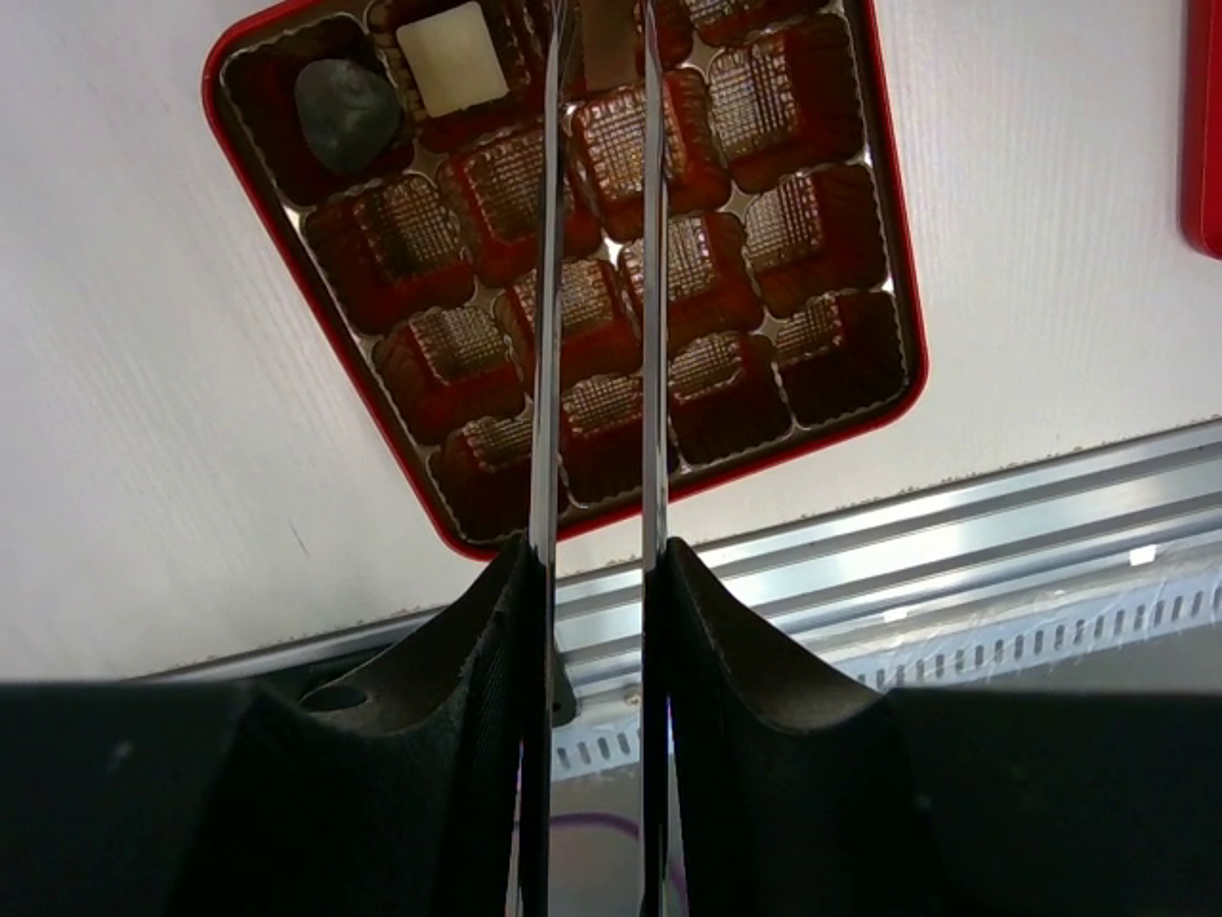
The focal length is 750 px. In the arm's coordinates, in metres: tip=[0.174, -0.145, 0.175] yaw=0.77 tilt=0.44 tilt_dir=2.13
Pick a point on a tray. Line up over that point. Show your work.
Tray: at (795, 344)
Going straight down, the gripper lands at: (560, 346)
Gap right in the image ~ 0.088 m
Gap up in the image ~ -0.001 m
Image right, in the arm's axes = (cos(yaw), sin(yaw)) = (cos(0.77), sin(0.77)) = (0.718, 0.696)
Image up, in the arm's axes = (-sin(yaw), cos(yaw)) = (-0.696, 0.718)
Move = gap right * image right + gap up * image up = 0.088 * (0.718, 0.696) + (-0.001) * (-0.696, 0.718) = (0.064, 0.061) m
New position = tip + move = (0.174, -0.145) + (0.064, 0.061) = (0.238, -0.084) m
Length of the move = sqrt(0.064**2 + 0.061**2) = 0.088 m
Lined up already (within 0.02 m)? 0.088 >= 0.02, so no
